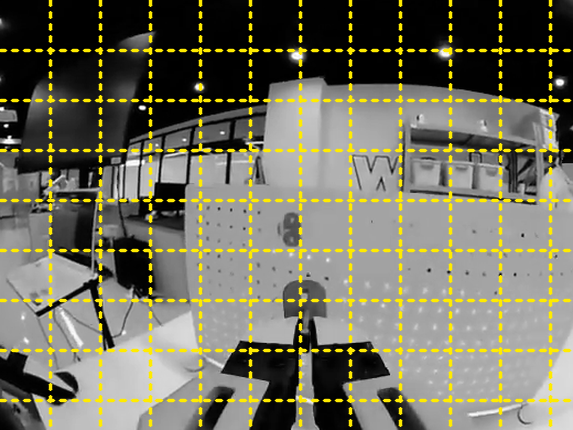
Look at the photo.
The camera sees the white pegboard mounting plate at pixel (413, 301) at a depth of 0.24 meters.
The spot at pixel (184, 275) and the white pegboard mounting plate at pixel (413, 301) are 2.13 meters apart.
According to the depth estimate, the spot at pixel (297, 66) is 2.76 meters from the camera.
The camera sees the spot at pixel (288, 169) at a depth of 2.67 meters.
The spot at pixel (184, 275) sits 2.00 meters from the camera.
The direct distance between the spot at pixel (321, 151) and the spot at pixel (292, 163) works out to 0.36 meters.
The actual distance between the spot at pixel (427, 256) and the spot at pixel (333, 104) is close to 2.88 meters.
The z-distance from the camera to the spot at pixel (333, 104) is 2.68 meters.
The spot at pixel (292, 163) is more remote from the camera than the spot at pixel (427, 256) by 2.41 meters.
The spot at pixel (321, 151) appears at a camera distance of 2.60 meters.
